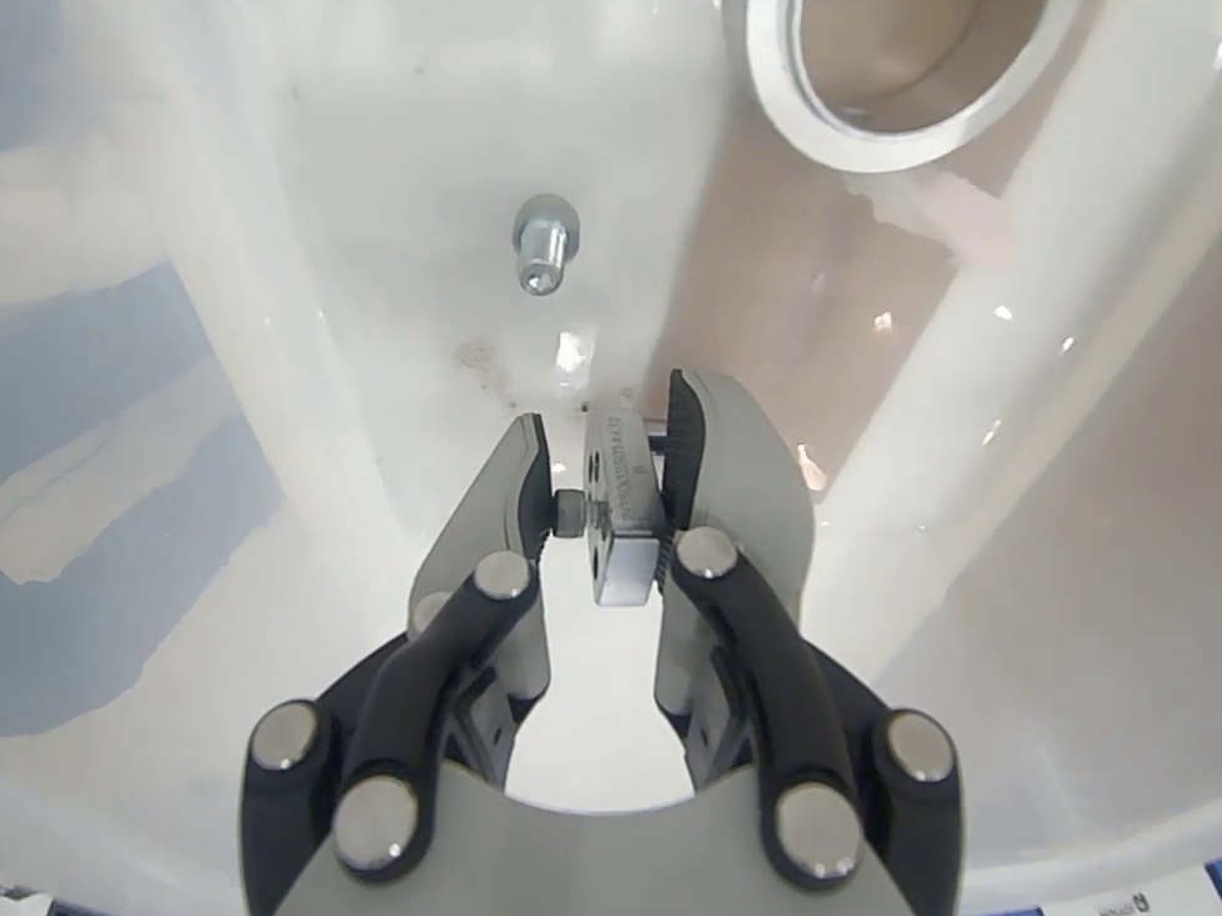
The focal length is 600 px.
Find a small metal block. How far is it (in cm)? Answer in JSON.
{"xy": [619, 521], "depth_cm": 10.9}
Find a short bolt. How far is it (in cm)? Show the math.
Position in the image: (547, 243)
Endpoints: (545, 194), (545, 296)
Apparent span = 296 - 194 = 102 px
Real span ~ 1.9 cm
Depth = focal length * real span / apparent span = 600 * 1.9 / 102 = 11.2 cm
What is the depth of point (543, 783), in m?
0.355
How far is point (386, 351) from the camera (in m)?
0.130
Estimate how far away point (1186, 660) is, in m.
0.136
